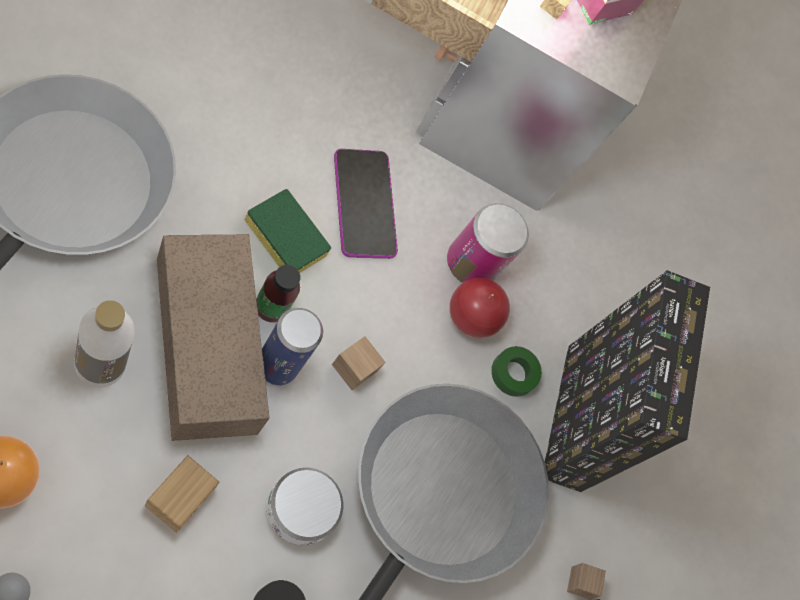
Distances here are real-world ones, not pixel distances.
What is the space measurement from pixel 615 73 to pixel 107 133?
62.8 centimetres

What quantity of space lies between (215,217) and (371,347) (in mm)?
259

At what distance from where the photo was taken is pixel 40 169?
1.428 metres

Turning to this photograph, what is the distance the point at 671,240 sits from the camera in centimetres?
167.2

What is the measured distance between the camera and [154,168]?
1.462 metres

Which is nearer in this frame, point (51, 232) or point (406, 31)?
point (51, 232)

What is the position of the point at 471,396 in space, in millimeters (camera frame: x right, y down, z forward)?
(88, 119, 1452)

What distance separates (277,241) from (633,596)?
624 mm

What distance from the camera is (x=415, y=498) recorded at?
141.7 cm

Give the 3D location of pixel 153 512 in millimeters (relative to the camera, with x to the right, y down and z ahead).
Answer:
(-276, 238, 1319)

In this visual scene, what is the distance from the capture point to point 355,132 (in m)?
1.582

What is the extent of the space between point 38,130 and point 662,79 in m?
0.912

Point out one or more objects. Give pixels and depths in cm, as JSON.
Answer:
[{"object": "phone", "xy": [365, 204], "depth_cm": 153.8}, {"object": "cube", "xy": [586, 581], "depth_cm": 141.3}]

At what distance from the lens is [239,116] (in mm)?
1539

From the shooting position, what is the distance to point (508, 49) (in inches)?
54.13

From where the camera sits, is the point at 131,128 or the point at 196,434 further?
the point at 131,128

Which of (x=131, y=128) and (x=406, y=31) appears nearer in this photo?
(x=131, y=128)

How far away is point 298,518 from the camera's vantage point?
1335 mm
